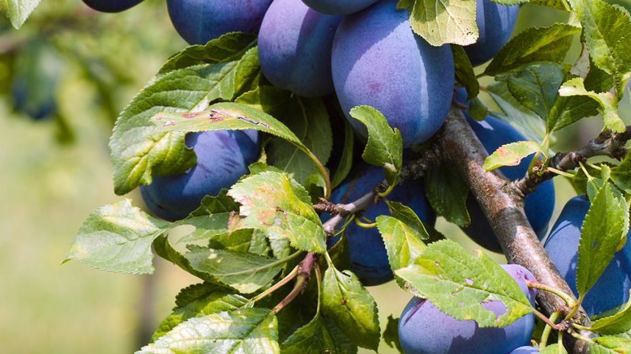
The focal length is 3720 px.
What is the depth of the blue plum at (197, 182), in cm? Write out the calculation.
Edge pixels: (144, 206), (257, 131)
Physical size ≈ 4.6 cm
Size in pixels = √((257 − 144)² + (206 − 131)²) = 136 px
Depth = focal length × physical size ÷ size in pixels = 3720 × 4.6 ÷ 136 = 125.8 cm
